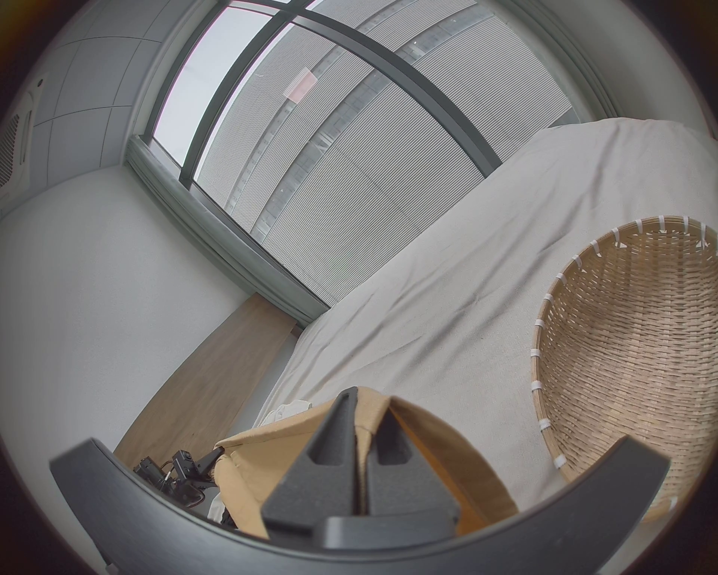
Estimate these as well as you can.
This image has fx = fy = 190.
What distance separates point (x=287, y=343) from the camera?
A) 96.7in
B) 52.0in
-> B)
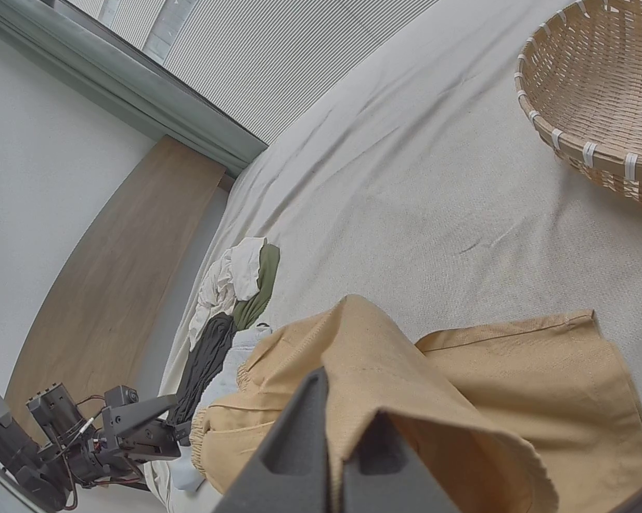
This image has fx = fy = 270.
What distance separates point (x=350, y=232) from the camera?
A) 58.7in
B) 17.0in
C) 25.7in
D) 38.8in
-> B)
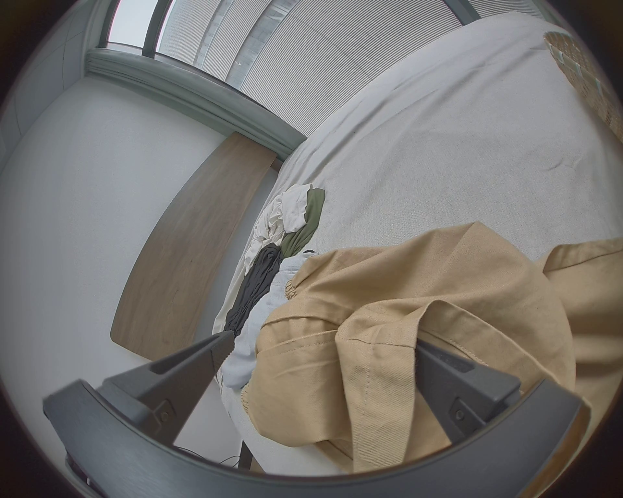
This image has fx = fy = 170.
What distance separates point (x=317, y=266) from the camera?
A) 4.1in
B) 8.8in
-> B)
